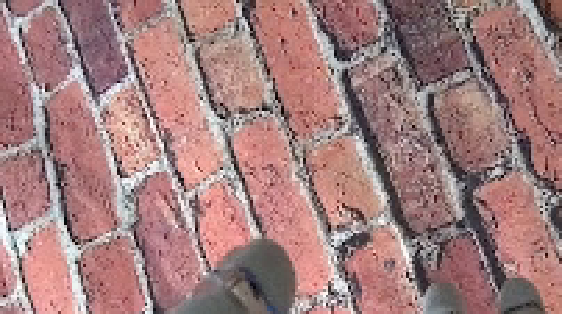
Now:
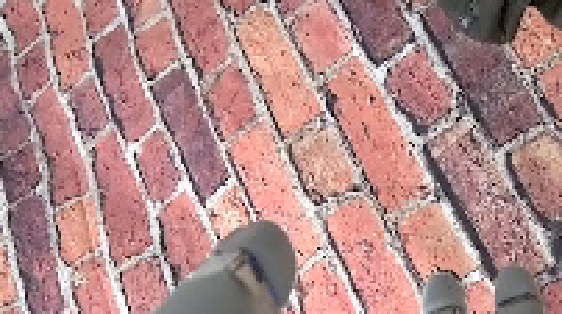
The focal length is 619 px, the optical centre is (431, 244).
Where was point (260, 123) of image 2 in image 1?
[167, 19]
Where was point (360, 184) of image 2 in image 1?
[271, 104]
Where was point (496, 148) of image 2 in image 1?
[419, 88]
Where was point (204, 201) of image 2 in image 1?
[97, 96]
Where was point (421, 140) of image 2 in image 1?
[341, 66]
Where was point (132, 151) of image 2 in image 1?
[17, 26]
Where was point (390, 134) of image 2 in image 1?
[310, 55]
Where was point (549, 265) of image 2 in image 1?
[458, 218]
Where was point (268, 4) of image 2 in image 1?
out of view
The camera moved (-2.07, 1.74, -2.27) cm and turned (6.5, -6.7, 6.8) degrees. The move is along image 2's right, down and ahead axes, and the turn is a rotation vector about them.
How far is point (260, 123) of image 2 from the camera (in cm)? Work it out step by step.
In image 1: (167, 19)
Lens distortion: small, but non-square pixels can throw off triangulation
Depth ≈ 76.3 cm
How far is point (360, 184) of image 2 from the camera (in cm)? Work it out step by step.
In image 1: (271, 104)
Lens distortion: small, but non-square pixels can throw off triangulation
Depth ≈ 69.5 cm
